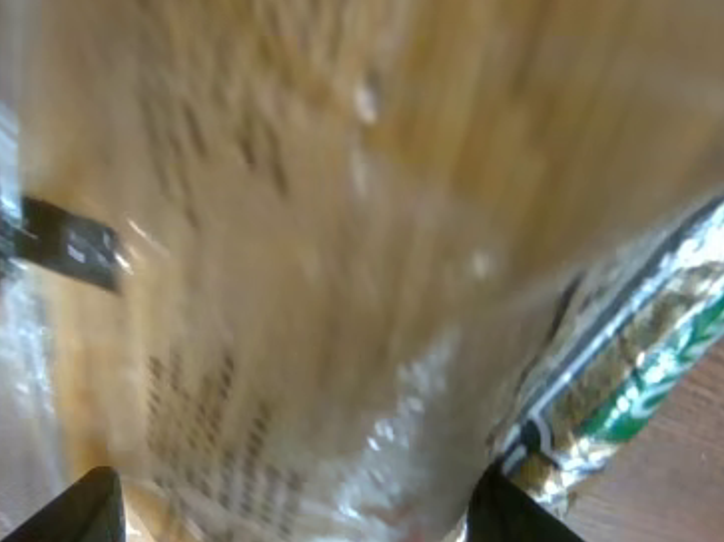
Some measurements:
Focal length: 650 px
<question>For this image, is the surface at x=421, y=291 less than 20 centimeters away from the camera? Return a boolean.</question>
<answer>True</answer>
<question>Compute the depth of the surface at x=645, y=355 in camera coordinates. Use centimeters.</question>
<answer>Approximately 13.2 centimeters.</answer>
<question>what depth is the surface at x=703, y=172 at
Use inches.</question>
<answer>Approximately 4.2 inches.</answer>
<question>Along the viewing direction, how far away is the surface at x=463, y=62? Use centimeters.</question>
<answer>Approximately 8.7 centimeters.</answer>
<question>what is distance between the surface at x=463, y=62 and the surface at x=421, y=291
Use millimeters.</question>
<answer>Approximately 38 millimeters.</answer>
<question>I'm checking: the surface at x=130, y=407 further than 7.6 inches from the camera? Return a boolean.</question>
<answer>False</answer>
